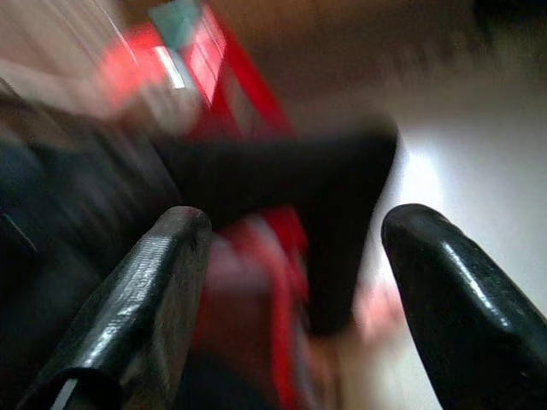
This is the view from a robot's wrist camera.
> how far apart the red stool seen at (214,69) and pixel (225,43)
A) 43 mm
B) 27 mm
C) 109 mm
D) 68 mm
D) 68 mm
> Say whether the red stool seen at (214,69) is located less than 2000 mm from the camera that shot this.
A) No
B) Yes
B) Yes
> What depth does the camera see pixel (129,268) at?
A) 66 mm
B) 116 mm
A) 66 mm
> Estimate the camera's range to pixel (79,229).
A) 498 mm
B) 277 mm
B) 277 mm
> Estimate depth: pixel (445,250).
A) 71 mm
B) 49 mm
A) 71 mm
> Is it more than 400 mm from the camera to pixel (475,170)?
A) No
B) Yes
B) Yes
